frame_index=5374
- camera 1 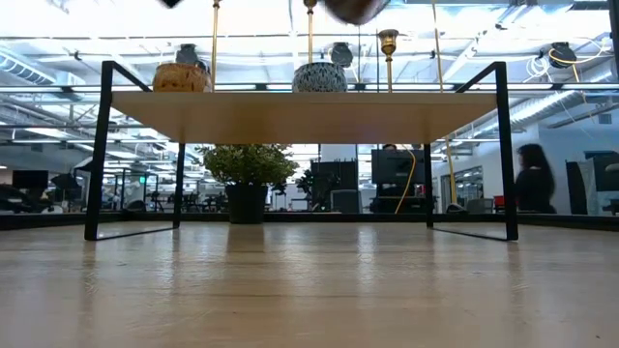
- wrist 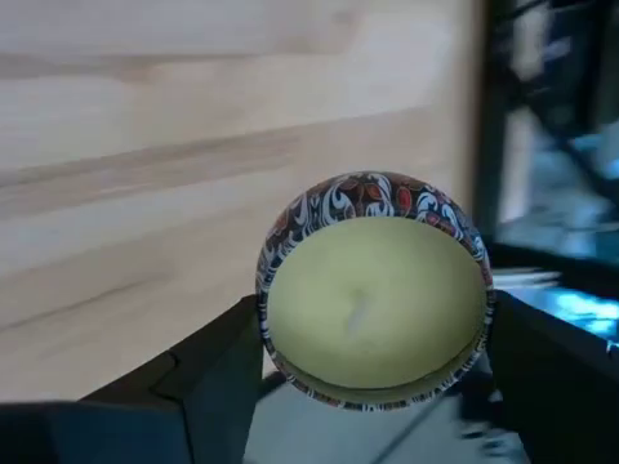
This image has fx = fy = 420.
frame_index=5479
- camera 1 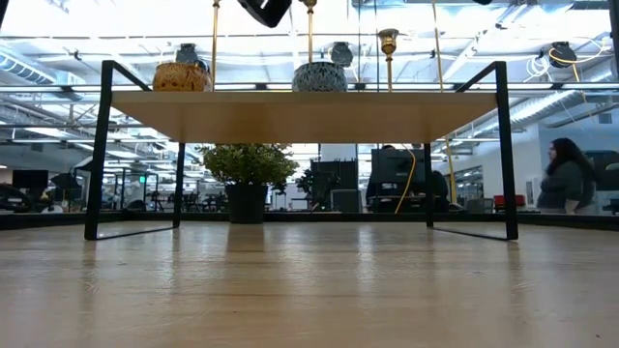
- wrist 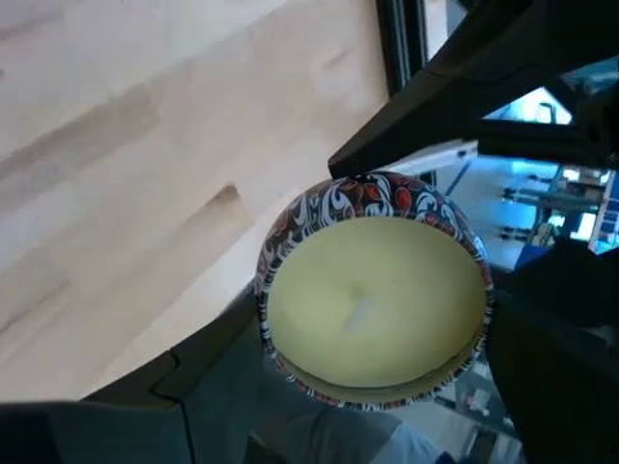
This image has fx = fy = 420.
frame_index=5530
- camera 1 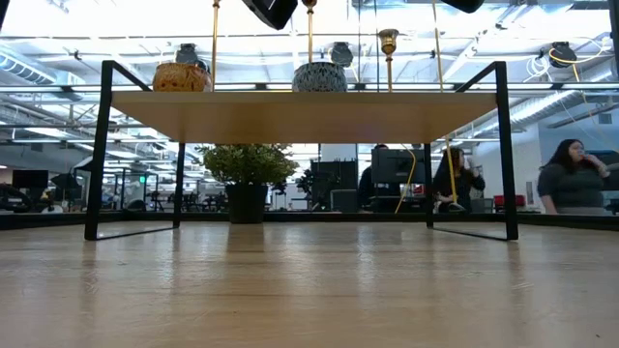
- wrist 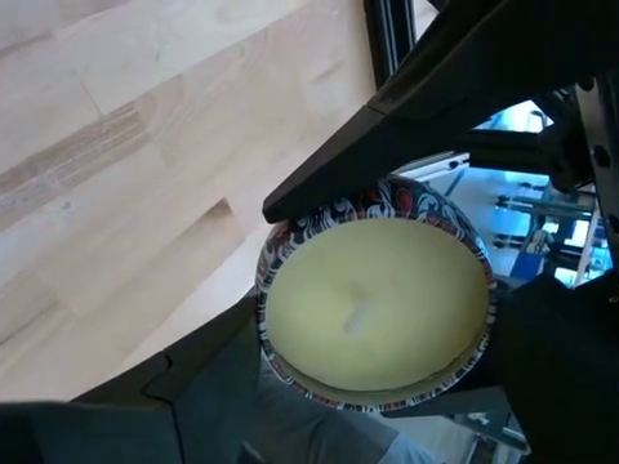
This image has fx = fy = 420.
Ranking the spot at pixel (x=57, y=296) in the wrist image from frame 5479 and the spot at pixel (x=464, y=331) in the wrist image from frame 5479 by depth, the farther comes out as the spot at pixel (x=57, y=296) in the wrist image from frame 5479.
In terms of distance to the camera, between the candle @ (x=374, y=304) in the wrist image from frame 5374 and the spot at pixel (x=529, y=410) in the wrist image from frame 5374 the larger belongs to the candle @ (x=374, y=304) in the wrist image from frame 5374.
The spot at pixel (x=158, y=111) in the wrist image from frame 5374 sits 231 mm from the camera.
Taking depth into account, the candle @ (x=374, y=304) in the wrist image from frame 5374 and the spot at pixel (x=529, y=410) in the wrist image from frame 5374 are 41 mm apart.
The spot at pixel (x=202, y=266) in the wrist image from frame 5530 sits 328 mm from the camera.
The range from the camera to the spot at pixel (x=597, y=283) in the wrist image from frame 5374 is 441 mm.
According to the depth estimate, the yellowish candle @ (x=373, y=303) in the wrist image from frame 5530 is 107 mm from the camera.
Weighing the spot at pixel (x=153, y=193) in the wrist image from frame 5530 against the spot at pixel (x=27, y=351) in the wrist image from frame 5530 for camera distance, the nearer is the spot at pixel (x=27, y=351) in the wrist image from frame 5530.
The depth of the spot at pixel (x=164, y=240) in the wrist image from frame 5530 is 296 mm.
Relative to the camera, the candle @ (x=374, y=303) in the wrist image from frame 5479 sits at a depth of 106 mm.
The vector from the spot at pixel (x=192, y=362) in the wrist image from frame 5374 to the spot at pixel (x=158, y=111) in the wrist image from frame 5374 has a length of 193 mm.
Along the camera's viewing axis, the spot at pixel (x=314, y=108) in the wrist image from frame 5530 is 407 mm out.
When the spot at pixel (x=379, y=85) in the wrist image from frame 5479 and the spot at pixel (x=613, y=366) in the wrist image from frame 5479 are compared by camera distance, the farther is the spot at pixel (x=379, y=85) in the wrist image from frame 5479.
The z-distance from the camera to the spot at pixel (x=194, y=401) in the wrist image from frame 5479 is 65 mm.
